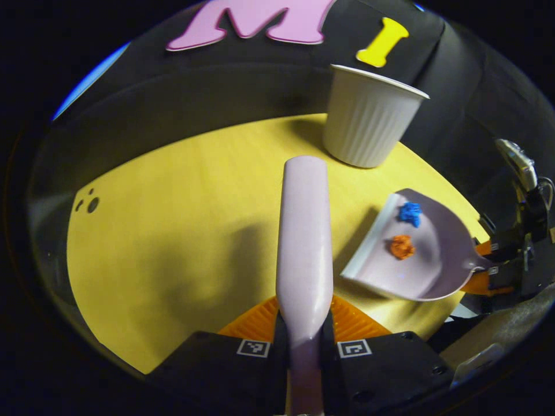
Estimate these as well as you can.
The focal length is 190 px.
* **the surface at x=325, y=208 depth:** 131 mm
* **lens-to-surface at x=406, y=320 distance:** 184 mm
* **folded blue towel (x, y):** no folded blue towel in this image
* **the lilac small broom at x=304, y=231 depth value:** 122 mm
